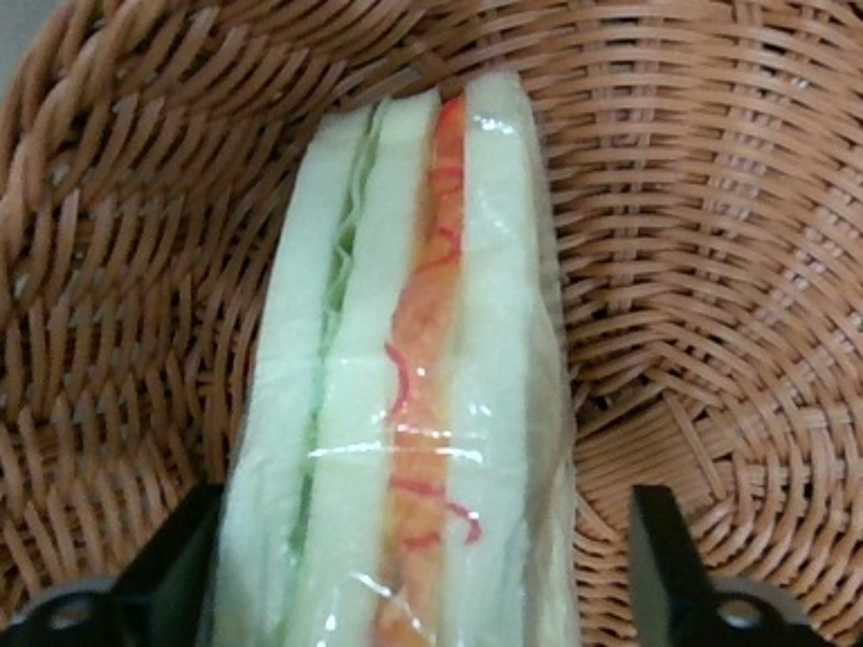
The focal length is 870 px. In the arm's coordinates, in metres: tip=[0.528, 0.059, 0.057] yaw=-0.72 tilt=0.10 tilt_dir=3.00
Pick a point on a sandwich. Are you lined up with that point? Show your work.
Sandwich: pixel (419, 427)
Where the gripper would land: (438, 515)
Offset right in the picture ≈ 0.001 m
Offset up in the picture ≈ 0.029 m
Picture right, in the arm's axes = (cos(yaw), sin(yaw)) = (cos(-0.72), sin(-0.72)) = (0.752, -0.659)
Picture up, in the arm's axes = (-sin(yaw), cos(yaw)) = (0.659, 0.752)
Move = offset right * picture right + offset up * picture up = 0.001 * (0.752, -0.659) + 0.029 * (0.659, 0.752) = (0.020, 0.021) m
Goal = tip + move = (0.528, 0.059) + (0.020, 0.021) = (0.548, 0.080) m
Distance to move = sqrt(0.020^2 + 0.021^2) = 0.029 m
Lined up (within 0.02 m)? 0.029 >= 0.02, so no
